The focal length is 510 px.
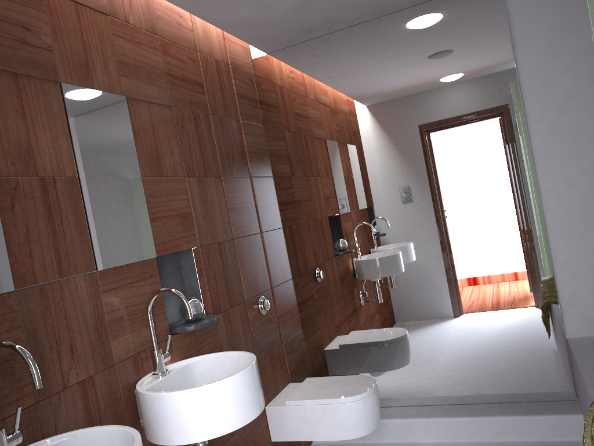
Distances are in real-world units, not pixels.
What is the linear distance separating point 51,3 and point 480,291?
2357mm

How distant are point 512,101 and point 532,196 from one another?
50 centimetres

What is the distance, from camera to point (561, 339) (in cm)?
264

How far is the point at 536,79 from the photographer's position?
8.53ft

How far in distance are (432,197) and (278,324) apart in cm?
111

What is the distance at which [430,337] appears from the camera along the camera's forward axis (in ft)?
9.46

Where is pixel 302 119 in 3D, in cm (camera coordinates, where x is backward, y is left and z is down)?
(-305, -3, -61)

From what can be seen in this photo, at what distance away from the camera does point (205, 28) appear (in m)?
2.69

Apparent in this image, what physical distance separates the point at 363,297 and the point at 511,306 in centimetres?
80

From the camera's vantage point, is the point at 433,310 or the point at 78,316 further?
the point at 433,310

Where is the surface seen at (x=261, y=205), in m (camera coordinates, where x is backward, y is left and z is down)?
(-2.93, 0.20, -0.10)

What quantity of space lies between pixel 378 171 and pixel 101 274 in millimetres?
1690

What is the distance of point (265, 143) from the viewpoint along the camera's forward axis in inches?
123

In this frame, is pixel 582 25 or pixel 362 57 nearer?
pixel 582 25

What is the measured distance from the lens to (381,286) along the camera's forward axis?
2.96 meters

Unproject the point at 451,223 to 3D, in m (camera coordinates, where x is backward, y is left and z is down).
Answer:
(-2.79, -0.84, 0.00)

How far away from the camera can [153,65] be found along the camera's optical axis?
2.21 meters

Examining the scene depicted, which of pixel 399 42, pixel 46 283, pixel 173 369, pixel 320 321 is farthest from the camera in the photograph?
pixel 320 321

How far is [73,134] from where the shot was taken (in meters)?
1.71

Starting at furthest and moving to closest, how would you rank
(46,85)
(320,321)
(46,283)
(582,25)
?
1. (320,321)
2. (582,25)
3. (46,85)
4. (46,283)

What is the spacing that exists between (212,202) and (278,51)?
45.0 inches

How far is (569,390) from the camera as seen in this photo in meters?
2.64

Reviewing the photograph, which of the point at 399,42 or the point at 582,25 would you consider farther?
the point at 399,42
